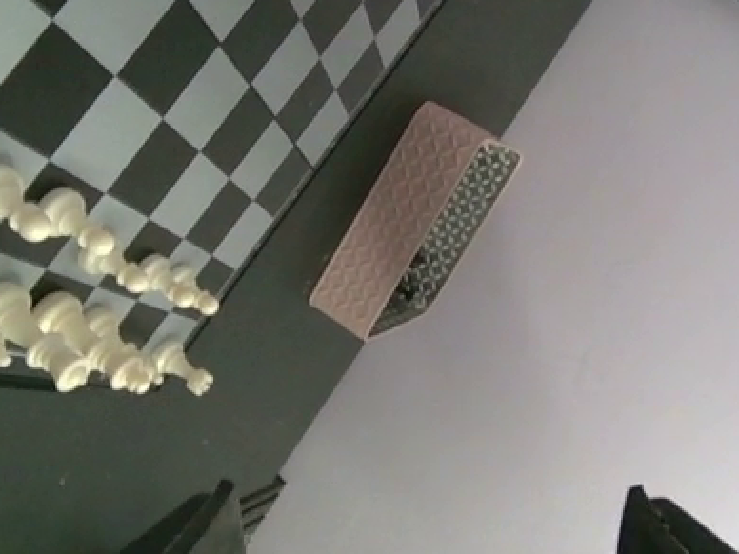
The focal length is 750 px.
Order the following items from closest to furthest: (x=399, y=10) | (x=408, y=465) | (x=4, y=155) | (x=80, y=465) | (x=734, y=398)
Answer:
(x=4, y=155)
(x=399, y=10)
(x=80, y=465)
(x=734, y=398)
(x=408, y=465)

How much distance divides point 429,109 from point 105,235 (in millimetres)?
315

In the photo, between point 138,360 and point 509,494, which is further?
point 509,494

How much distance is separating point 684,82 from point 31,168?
28.14 inches

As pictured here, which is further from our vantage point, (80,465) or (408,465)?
(408,465)

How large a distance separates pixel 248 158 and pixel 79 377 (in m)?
0.125

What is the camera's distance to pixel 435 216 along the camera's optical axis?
504 millimetres

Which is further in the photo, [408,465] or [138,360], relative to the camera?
[408,465]

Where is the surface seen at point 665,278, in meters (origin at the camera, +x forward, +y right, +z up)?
(0.757, 0.309, -0.002)

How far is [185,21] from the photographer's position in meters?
0.238

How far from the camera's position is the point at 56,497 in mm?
400

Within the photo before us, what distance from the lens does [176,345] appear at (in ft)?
1.188

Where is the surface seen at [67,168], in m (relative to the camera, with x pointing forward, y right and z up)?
(0.233, -0.091, 0.033)

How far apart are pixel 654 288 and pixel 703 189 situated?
4.56 inches

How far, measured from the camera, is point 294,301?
0.526 metres

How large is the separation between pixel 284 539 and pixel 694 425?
0.458m

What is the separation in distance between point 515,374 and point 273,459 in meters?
0.264

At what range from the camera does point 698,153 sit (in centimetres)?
75.7

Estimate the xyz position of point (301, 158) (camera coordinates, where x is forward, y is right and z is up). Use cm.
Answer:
(36.5, -3.2, 5.7)

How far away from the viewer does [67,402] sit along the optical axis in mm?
350

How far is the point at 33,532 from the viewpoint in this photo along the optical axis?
15.79 inches

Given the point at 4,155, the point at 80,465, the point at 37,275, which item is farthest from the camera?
the point at 80,465

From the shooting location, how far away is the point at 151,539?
7.7cm
